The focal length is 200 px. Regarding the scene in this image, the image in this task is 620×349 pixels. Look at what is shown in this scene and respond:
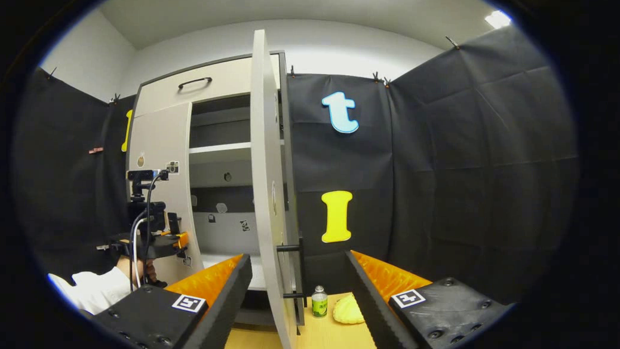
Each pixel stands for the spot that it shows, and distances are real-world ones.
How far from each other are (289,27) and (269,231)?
170.1cm

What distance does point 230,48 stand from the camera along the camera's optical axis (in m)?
1.036

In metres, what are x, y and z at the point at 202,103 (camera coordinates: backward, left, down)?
(-0.463, 0.313, -0.239)

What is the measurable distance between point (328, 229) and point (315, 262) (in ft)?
0.765

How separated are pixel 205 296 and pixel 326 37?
170.3cm

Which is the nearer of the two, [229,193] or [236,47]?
[229,193]

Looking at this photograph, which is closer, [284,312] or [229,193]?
[284,312]

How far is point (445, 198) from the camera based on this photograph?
29.29 inches

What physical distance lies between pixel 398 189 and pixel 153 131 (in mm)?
1194

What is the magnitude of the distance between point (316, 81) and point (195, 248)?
1.169m

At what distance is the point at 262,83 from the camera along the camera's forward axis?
0.202m

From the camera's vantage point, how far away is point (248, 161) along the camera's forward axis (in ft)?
2.526

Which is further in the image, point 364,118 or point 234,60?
point 364,118

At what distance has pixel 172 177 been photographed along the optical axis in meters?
0.407

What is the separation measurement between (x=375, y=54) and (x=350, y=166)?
108.4cm

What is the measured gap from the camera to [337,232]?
100.5 cm

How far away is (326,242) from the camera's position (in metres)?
0.993

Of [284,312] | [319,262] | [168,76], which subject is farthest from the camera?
[319,262]

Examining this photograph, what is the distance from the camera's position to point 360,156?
1056mm

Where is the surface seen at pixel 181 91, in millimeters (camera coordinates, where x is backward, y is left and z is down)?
(-439, 392, -290)

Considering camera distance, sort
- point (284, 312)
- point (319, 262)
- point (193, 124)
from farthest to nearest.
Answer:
point (319, 262), point (193, 124), point (284, 312)

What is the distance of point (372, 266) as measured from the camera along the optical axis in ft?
0.388

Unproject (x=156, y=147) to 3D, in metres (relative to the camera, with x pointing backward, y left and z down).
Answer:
(-0.406, 0.427, -0.082)
